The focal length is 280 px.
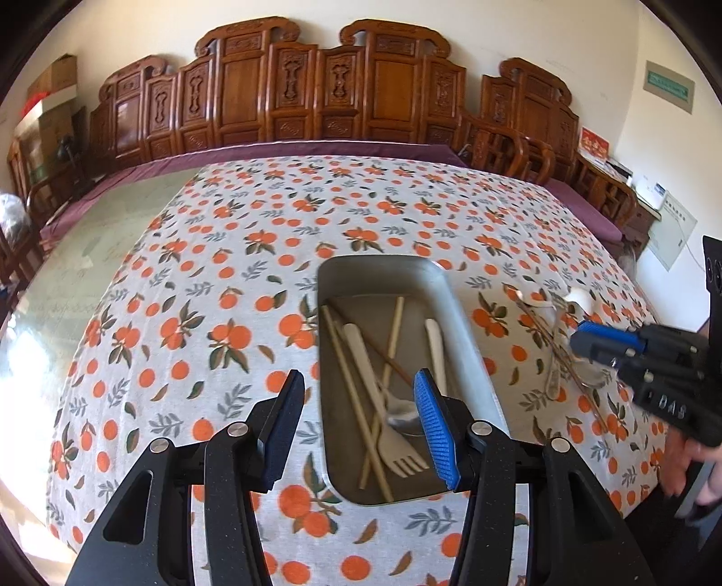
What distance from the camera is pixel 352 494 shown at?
17.0 cm

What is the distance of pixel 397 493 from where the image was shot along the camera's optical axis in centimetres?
17.1

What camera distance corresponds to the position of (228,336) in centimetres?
25.3

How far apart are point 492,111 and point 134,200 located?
1.533m

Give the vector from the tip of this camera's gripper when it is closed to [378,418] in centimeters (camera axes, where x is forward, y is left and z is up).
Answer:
(8.2, -1.5, -5.7)

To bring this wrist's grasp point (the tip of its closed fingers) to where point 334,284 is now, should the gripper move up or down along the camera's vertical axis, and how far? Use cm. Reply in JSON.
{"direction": "up", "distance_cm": 5.7}

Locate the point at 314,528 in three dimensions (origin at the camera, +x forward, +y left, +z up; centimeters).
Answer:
(15.0, 3.3, -15.9)

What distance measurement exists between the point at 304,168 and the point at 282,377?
1.584 feet

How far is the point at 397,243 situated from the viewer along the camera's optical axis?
1.226ft

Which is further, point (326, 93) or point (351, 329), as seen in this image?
point (326, 93)

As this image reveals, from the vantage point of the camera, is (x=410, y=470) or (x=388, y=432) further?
(x=388, y=432)

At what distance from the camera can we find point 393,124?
107.9 centimetres

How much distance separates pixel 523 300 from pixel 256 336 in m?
0.324

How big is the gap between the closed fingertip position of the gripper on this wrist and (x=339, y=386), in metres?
0.105

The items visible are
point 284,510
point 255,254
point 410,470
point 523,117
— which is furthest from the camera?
point 523,117

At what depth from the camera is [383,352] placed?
0.251 m

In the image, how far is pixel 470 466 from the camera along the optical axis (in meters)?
0.066

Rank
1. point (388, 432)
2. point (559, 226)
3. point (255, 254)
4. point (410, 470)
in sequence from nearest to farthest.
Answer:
point (410, 470), point (388, 432), point (255, 254), point (559, 226)

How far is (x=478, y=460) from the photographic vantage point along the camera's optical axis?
67 millimetres

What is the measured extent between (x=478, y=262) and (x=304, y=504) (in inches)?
14.03

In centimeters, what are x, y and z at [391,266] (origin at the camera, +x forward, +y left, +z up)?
(27.3, -3.1, 4.0)

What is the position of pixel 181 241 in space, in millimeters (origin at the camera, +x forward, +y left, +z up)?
(351, 274, 99)

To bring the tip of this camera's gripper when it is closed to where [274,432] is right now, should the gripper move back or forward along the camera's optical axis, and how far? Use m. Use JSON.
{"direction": "back", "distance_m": 0.053}

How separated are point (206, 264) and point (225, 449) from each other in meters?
0.317

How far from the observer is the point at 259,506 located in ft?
0.508

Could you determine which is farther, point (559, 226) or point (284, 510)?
point (559, 226)

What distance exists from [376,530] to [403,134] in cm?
137.7
